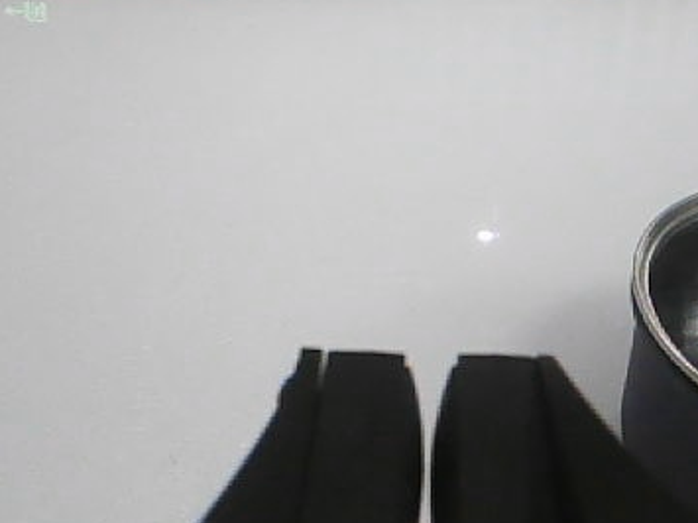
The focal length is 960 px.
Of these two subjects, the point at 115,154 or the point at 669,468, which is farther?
the point at 115,154

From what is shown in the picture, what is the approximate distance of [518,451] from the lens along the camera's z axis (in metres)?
0.093

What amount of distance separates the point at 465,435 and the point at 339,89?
2.083 feet

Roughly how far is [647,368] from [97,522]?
232 mm

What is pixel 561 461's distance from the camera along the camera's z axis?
0.088m

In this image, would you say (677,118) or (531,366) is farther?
(677,118)

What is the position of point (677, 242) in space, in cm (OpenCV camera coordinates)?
(14.4, -0.8, 41.4)

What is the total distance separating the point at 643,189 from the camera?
59.9 centimetres

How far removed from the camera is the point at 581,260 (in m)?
0.543

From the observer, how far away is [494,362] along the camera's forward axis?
0.355ft

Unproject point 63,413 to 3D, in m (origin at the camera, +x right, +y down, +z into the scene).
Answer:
(-0.130, 0.069, 0.466)

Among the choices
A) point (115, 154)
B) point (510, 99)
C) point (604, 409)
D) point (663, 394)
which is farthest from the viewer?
point (510, 99)

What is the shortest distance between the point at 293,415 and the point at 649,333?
291mm

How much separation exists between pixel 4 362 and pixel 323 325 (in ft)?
0.506

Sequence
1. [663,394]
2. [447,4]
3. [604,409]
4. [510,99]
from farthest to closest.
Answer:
[447,4] → [510,99] → [604,409] → [663,394]

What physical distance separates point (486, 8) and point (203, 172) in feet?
1.115

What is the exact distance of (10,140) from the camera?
2.168ft

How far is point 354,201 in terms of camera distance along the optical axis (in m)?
0.597

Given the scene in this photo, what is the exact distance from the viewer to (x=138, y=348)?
19.61 inches

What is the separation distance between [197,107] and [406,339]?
0.284 metres

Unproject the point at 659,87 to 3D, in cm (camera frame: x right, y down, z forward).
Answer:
(23.5, -13.2, 70.8)

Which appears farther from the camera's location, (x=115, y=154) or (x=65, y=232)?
(x=115, y=154)

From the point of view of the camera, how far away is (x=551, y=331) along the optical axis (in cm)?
49.6
